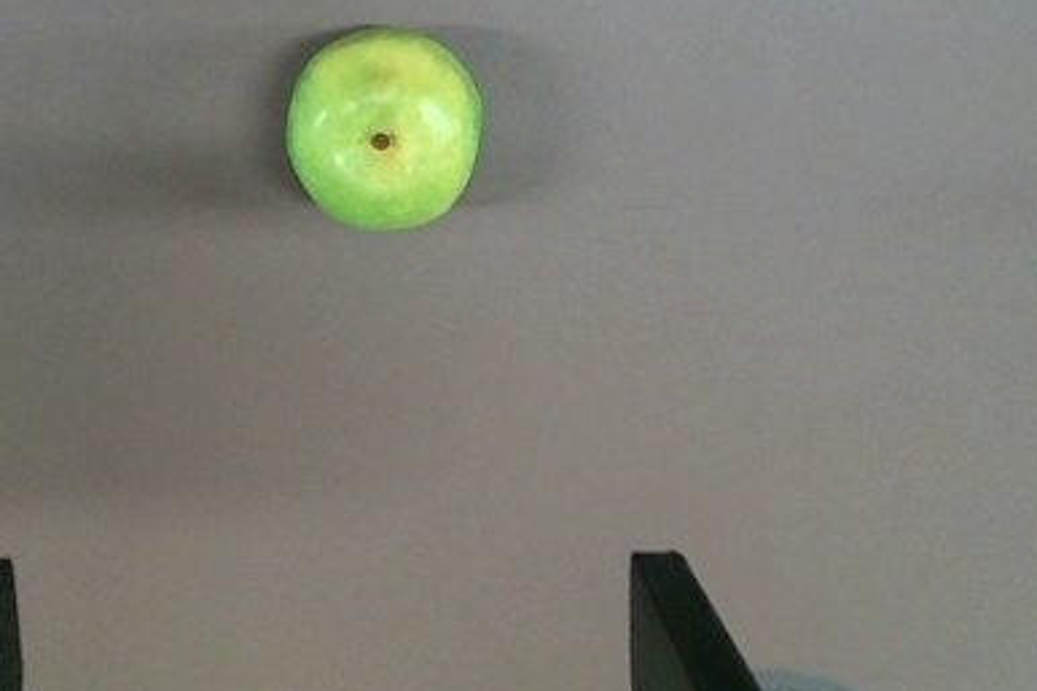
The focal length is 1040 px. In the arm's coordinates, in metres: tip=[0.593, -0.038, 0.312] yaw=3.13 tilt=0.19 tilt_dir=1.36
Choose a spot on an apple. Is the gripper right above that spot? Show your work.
Apple: at (382, 125)
Where the gripper would land: (381, 160)
Offset right in the picture ≈ 0.001 m
Offset up in the picture ≈ 0.014 m
Picture right, in the arm's axes = (cos(yaw), sin(yaw)) = (cos(3.13), sin(3.13)) = (-1.000, 0.012)
Picture up, in the arm's axes = (-sin(yaw), cos(yaw)) = (-0.012, -1.000)
Move = offset right · picture right + offset up · picture up = 0.001 · (-1.000, 0.012) + 0.014 · (-0.012, -1.000) = (-0.001, -0.014) m
New position = tip + move = (0.593, -0.038) + (-0.001, -0.014) = (0.592, -0.052) m
Distance to move = √((-0.001)² + (-0.014)²) = 0.014 m
Lined up (within 0.02 m)? 0.014 < 0.02, so yes
